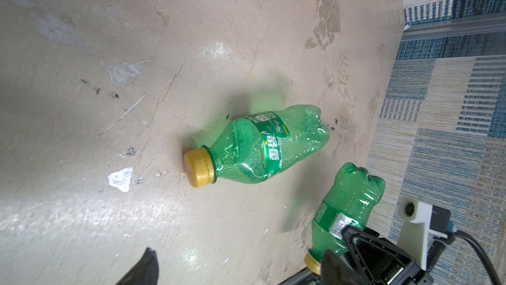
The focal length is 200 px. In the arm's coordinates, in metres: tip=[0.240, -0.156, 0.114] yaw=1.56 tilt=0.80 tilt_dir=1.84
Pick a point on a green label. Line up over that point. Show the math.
Green label: at (269, 124)
Spot straight below the gripper: (148, 186)
Offset right in the picture ≈ 0.094 m
Offset up in the picture ≈ 0.042 m
Picture right, in the arm's axes = (cos(yaw), sin(yaw)) = (cos(1.56), sin(1.56)) = (0.011, 1.000)
Picture up, in the arm's axes = (-sin(yaw), cos(yaw)) = (-1.000, 0.011)
Move = offset right × picture right + offset up × picture up = 0.094 × (0.011, 1.000) + 0.042 × (-1.000, 0.011) = (-0.041, 0.094) m
Goal = tip + move = (0.240, -0.156) + (-0.041, 0.094) = (0.199, -0.062) m
Distance to move = √((-0.041)² + 0.094²) = 0.103 m
Lined up before moving (within 0.02 m)? 0.103 ≥ 0.02, so no
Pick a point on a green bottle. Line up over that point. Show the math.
Green bottle: at (263, 142)
Spot straight below the gripper: (148, 186)
Offset right in the picture ≈ 0.081 m
Offset up in the picture ≈ 0.029 m
Picture right, in the arm's axes = (cos(yaw), sin(yaw)) = (cos(1.56), sin(1.56)) = (0.011, 1.000)
Picture up, in the arm's axes = (-sin(yaw), cos(yaw)) = (-1.000, 0.011)
Move = offset right × picture right + offset up × picture up = 0.081 × (0.011, 1.000) + 0.029 × (-1.000, 0.011) = (-0.028, 0.081) m
Goal = tip + move = (0.240, -0.156) + (-0.028, 0.081) = (0.212, -0.075) m
Distance to move = √((-0.028)² + 0.081²) = 0.086 m
Lined up before moving (within 0.02 m)? 0.086 ≥ 0.02, so no
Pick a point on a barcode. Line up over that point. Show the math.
Barcode: at (342, 220)
Spot straight below the gripper: (148, 186)
Offset right in the picture ≈ 0.219 m
Offset up in the picture ≈ -0.095 m
Picture right, in the arm's axes = (cos(yaw), sin(yaw)) = (cos(1.56), sin(1.56)) = (0.011, 1.000)
Picture up, in the arm's axes = (-sin(yaw), cos(yaw)) = (-1.000, 0.011)
Move = offset right × picture right + offset up × picture up = 0.219 × (0.011, 1.000) + (-0.095) × (-1.000, 0.011) = (0.097, 0.218) m
Goal = tip + move = (0.240, -0.156) + (0.097, 0.218) = (0.337, 0.062) m
Distance to move = √(0.097² + 0.218²) = 0.239 m
Lined up before moving (within 0.02 m)? 0.239 ≥ 0.02, so no
